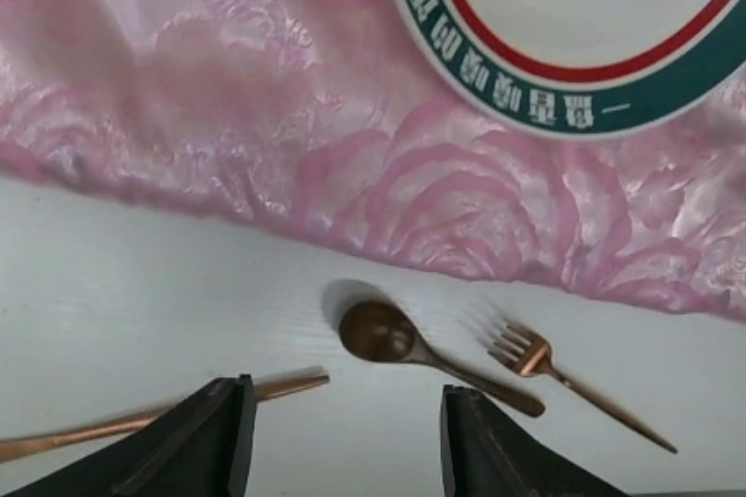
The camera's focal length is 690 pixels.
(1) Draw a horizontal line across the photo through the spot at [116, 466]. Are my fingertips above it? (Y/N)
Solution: Y
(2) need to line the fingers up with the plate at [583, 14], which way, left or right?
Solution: right
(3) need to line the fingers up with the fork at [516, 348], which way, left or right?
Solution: right
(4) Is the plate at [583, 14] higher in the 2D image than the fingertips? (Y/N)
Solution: Y
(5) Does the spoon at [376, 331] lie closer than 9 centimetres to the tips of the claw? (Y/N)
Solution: N
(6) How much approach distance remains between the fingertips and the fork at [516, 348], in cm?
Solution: 16
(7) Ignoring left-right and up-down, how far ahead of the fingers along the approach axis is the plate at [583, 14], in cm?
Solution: 22
